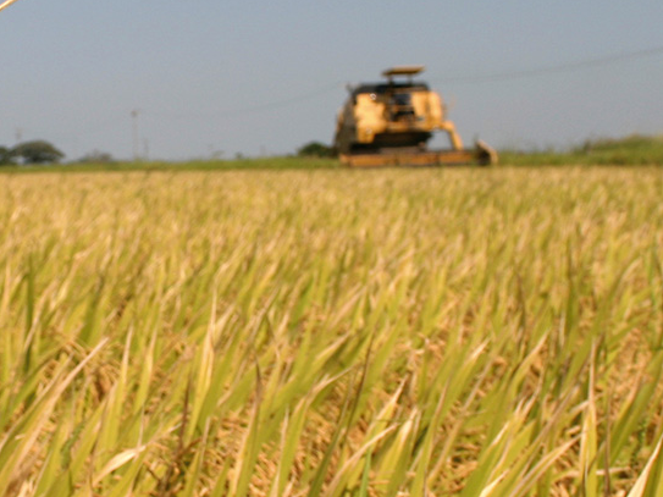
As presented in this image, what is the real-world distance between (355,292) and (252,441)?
110 cm

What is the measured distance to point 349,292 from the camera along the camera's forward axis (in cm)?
279

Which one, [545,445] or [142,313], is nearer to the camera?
[545,445]

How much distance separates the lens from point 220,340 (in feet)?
8.01

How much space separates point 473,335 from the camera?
8.16ft

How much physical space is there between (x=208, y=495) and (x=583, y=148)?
27.2 metres

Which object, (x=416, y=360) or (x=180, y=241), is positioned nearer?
(x=416, y=360)

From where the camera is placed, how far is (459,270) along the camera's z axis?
345 centimetres

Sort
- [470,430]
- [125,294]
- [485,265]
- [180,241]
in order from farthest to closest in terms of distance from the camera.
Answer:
[180,241] → [485,265] → [125,294] → [470,430]

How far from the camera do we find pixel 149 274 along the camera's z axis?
10.6 ft

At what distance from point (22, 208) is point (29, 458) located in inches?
202

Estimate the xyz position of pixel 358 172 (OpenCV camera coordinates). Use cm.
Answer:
(35, -109, 1516)

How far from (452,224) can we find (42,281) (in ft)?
9.13

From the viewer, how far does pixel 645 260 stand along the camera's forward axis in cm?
370

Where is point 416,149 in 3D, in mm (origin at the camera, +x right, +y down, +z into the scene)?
(1748, -2113, 22725)

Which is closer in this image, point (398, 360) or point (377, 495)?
point (377, 495)

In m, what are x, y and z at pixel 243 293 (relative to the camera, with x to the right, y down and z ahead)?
(-0.26, 0.13, 3.02)

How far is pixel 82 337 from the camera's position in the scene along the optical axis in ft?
8.22

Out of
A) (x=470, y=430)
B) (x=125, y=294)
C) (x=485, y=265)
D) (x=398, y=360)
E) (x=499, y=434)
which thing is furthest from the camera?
(x=485, y=265)

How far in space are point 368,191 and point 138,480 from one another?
7.31m

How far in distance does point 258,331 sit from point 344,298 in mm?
495

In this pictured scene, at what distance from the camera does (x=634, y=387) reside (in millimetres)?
2186

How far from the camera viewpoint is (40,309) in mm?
2511
